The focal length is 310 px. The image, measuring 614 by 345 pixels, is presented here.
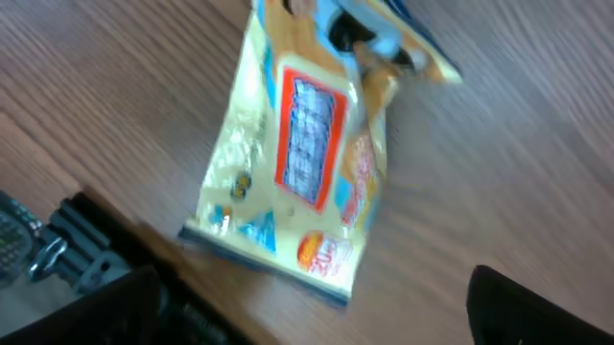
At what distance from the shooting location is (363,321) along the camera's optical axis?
0.263m

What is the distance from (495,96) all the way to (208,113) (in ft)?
0.639

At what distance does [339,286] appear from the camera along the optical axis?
220 millimetres

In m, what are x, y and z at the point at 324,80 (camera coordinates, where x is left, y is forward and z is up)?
(-0.008, 0.152, 0.046)

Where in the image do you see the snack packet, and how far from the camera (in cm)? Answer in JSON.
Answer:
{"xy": [307, 154], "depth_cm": 18.8}

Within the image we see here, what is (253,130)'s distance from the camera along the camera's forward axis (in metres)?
0.215

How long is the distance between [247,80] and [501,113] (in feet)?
0.540

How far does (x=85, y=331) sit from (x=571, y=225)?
272mm

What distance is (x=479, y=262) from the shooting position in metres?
0.231

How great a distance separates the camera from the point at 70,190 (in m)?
0.269

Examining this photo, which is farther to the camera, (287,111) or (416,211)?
(416,211)

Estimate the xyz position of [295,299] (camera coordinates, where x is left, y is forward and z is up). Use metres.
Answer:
(0.011, 0.267, -0.108)

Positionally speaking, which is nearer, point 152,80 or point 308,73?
point 308,73

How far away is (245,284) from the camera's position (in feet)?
0.886

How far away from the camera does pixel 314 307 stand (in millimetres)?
266

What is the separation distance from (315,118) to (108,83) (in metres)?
0.172

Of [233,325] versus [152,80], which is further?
[233,325]

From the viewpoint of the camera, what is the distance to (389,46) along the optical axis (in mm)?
142
